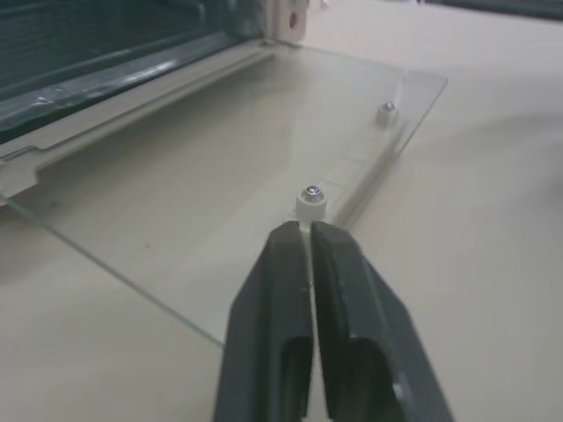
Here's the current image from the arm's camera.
Prompt: How far from the camera would you say the spot at (81, 85) is, in inches?
Response: About 6.9 inches

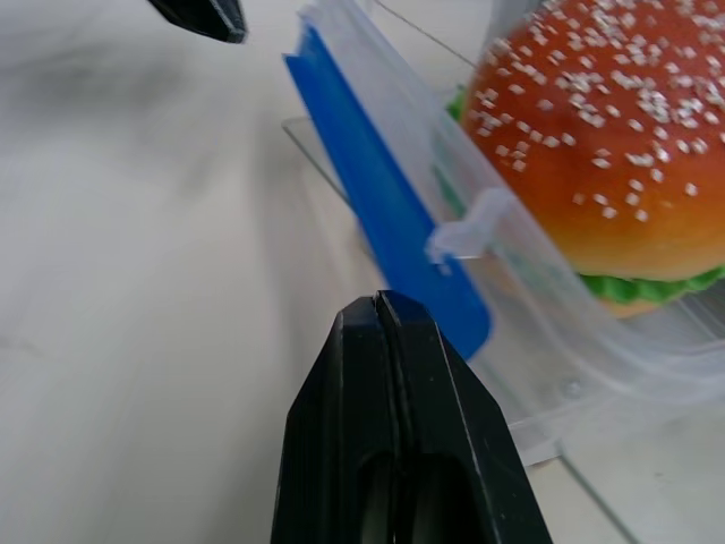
Prompt: How far from the camera would you say the spot at (603, 218) is, in inches?
Response: About 4.6 inches

